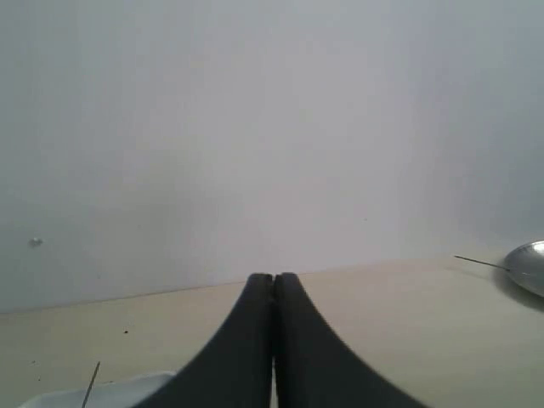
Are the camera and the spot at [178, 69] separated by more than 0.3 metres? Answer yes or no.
Yes.
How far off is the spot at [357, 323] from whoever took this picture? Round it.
Approximately 0.53 metres.
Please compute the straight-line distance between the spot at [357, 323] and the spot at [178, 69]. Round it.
Approximately 0.42 metres.
